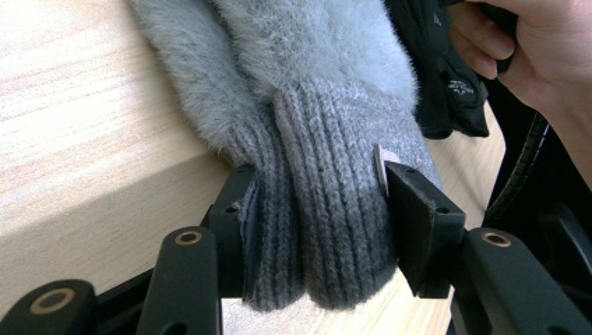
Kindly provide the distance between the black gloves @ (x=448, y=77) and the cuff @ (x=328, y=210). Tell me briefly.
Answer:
They're about 26.2 cm apart.
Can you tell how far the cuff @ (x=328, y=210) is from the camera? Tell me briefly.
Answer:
8.1 cm or so.
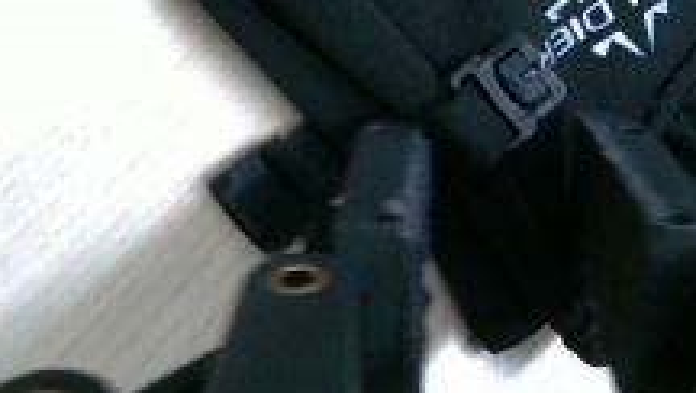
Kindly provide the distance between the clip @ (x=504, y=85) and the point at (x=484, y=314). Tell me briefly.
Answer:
They're about 3.4 cm apart.
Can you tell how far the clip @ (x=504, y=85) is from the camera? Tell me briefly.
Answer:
9.5 cm or so.
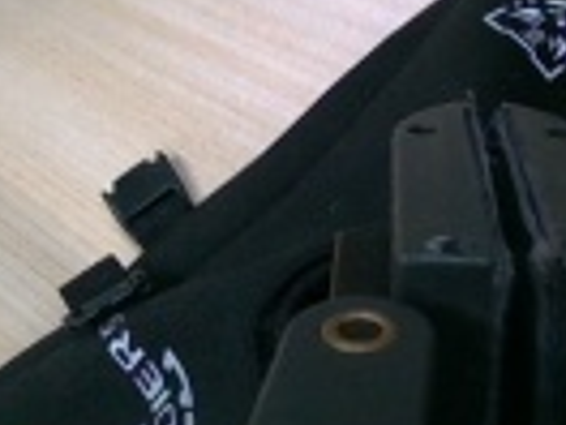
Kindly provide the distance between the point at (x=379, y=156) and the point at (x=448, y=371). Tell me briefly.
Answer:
They're about 7.0 cm apart.
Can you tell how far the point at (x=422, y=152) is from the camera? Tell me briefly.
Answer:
9.3 cm or so.
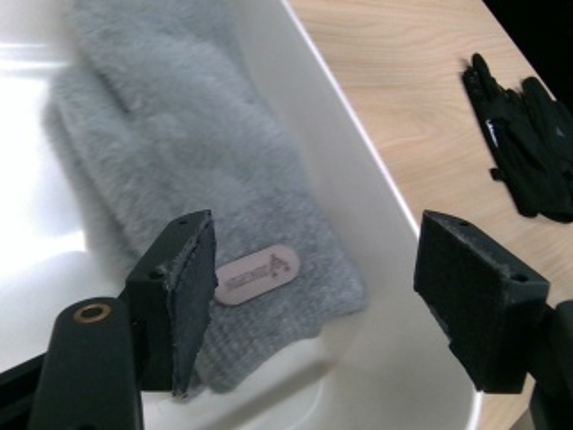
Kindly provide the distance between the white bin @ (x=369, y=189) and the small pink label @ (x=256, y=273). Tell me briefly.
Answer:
They're about 6.4 cm apart.
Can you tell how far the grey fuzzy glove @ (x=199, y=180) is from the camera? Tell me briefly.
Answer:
16.3 cm or so.
